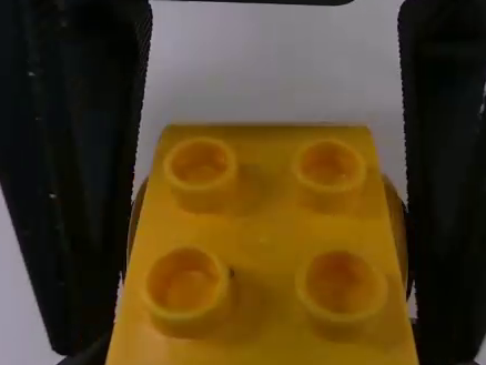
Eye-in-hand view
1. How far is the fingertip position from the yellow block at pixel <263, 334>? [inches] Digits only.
1.8
